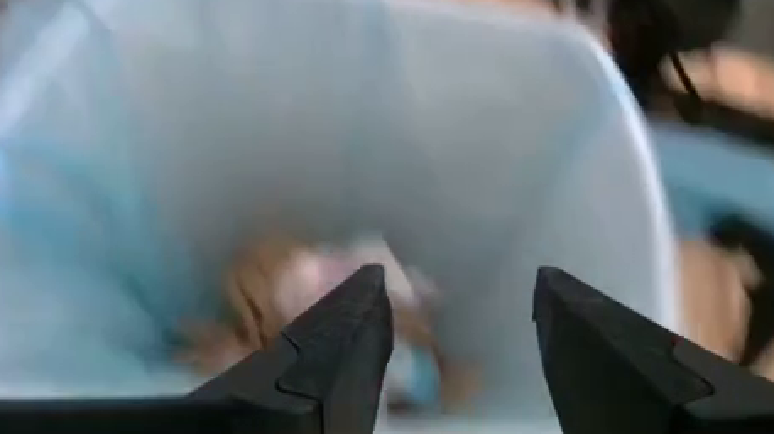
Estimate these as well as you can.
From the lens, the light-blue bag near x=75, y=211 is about 194 mm away.
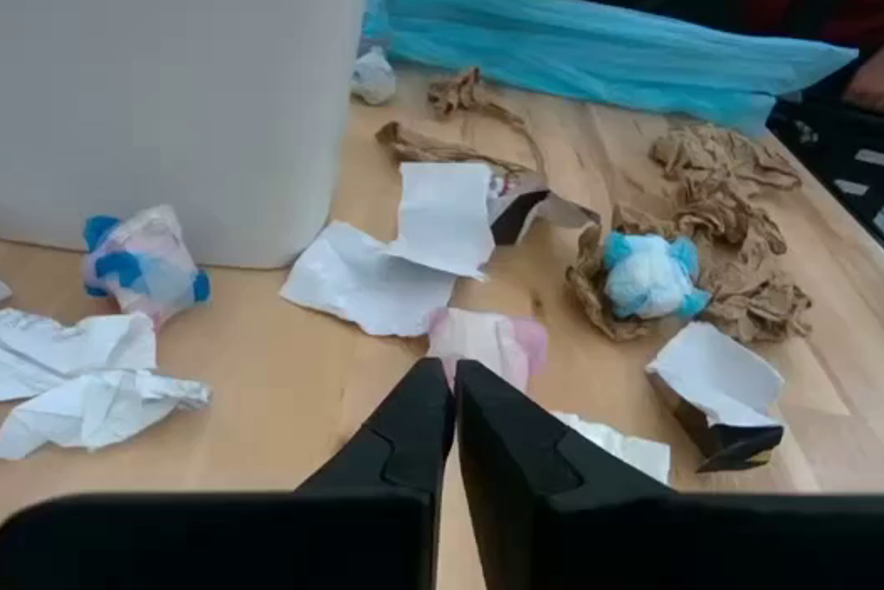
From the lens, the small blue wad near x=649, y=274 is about 284 mm away.
